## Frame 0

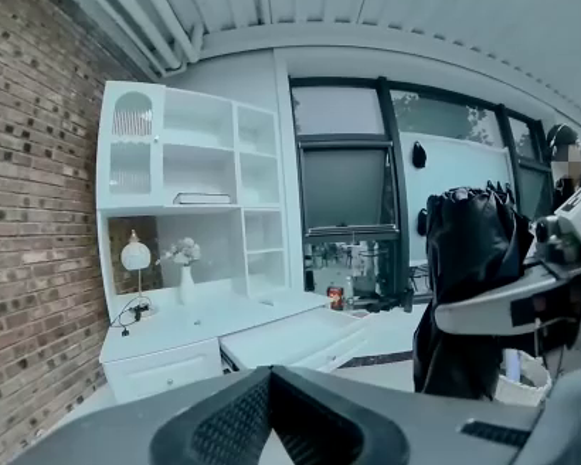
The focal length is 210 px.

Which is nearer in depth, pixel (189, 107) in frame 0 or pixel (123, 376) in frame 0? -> pixel (123, 376) in frame 0
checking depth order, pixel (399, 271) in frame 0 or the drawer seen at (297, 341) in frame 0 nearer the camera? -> the drawer seen at (297, 341) in frame 0
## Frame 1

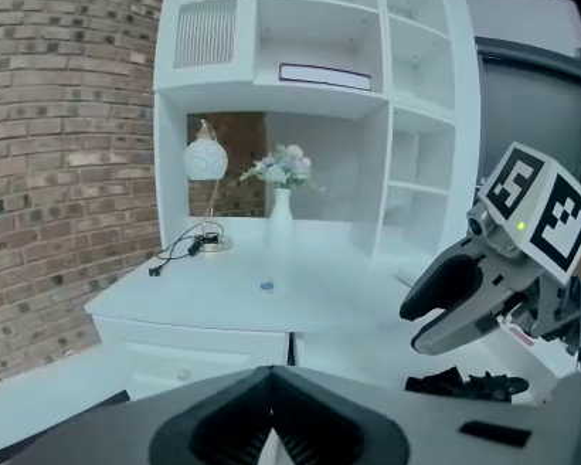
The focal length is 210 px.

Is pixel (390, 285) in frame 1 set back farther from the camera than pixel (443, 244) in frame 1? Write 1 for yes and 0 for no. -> 0
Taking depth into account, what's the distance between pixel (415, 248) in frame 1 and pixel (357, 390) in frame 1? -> ~894 millimetres
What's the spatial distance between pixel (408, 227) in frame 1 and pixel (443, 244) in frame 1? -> ~195 millimetres
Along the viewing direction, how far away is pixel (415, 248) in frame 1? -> ~826 millimetres
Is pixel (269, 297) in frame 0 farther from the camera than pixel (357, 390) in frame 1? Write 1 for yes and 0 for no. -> 1
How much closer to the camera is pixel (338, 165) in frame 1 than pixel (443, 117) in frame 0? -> 1021 millimetres
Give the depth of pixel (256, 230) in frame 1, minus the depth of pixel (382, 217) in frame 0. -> -1043 millimetres
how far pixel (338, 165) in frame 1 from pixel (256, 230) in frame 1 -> ~435 millimetres
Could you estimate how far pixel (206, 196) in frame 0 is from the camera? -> ~1015 millimetres
